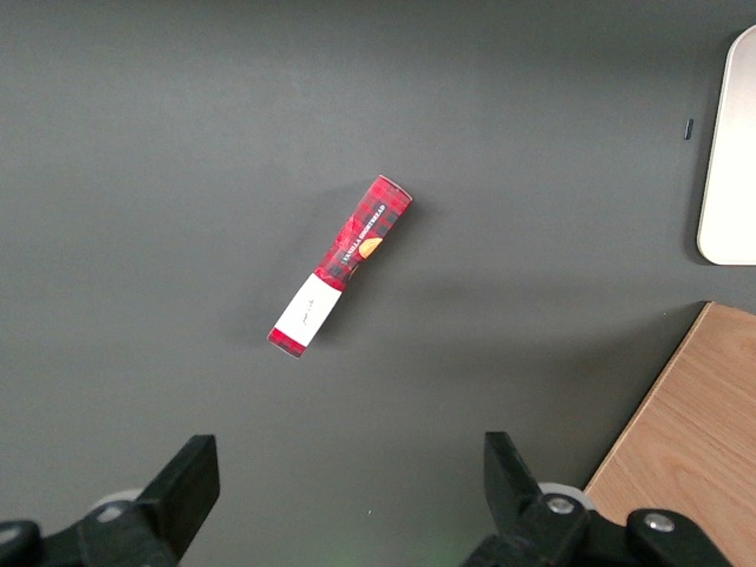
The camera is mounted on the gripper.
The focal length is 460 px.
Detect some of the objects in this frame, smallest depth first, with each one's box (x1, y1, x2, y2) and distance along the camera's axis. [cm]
- red plaid tube: [268, 176, 412, 358]; 46.5 cm
- light wooden board: [586, 304, 756, 566]; 51.7 cm

